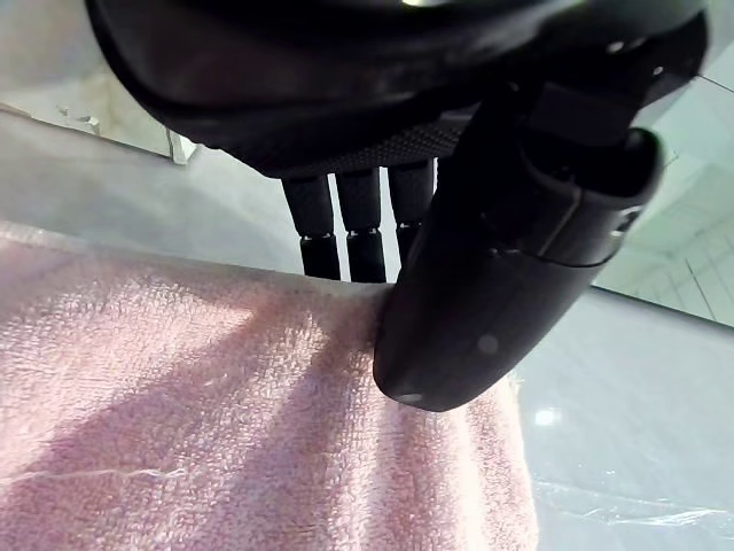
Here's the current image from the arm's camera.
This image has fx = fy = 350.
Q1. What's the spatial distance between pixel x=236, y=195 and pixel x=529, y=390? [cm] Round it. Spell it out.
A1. Twenty-five centimetres

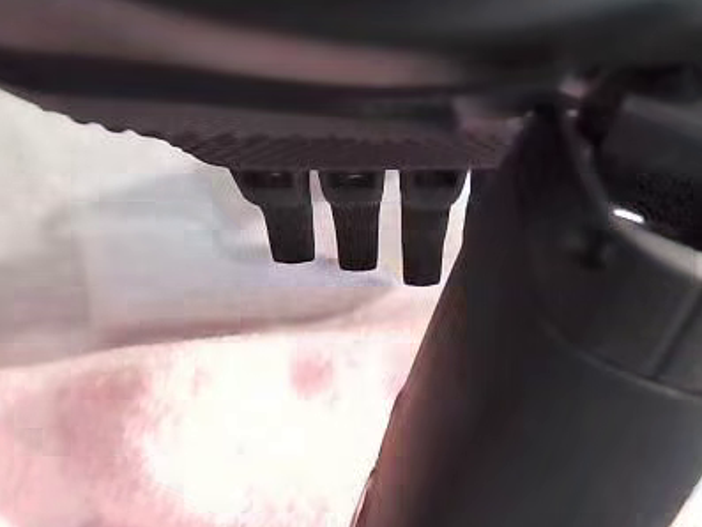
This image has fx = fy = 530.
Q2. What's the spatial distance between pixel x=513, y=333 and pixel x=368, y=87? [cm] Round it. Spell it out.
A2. Three centimetres

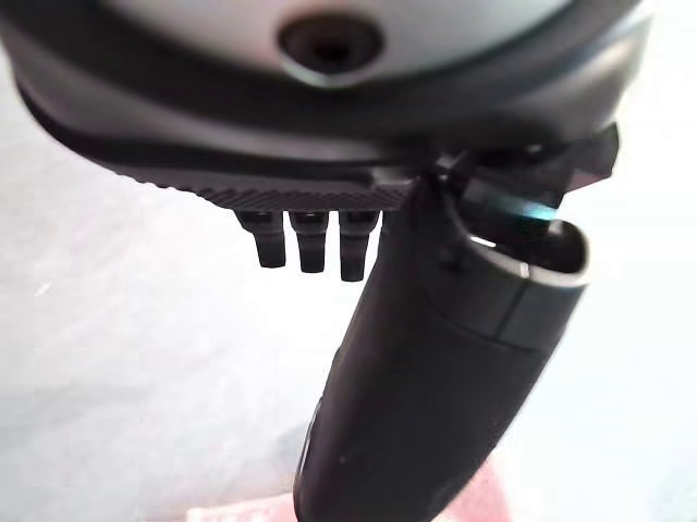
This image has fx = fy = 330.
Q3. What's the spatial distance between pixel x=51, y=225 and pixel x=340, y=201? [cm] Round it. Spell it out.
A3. Forty-nine centimetres

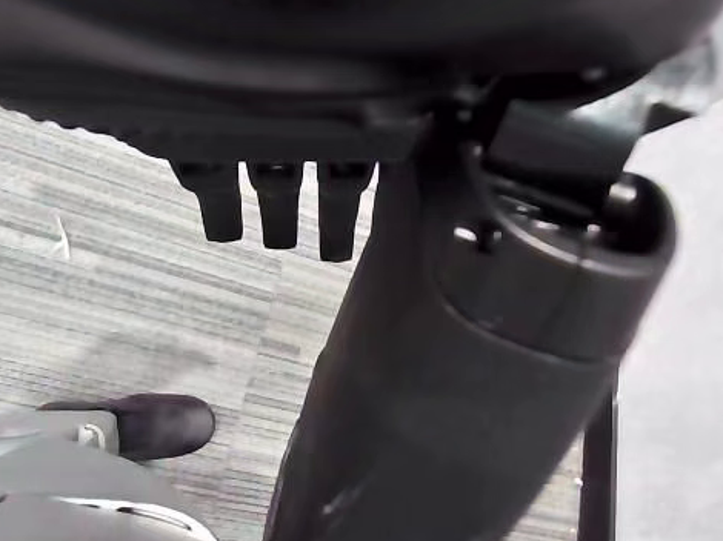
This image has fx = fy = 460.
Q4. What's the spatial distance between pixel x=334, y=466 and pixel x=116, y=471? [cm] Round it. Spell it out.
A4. Sixteen centimetres

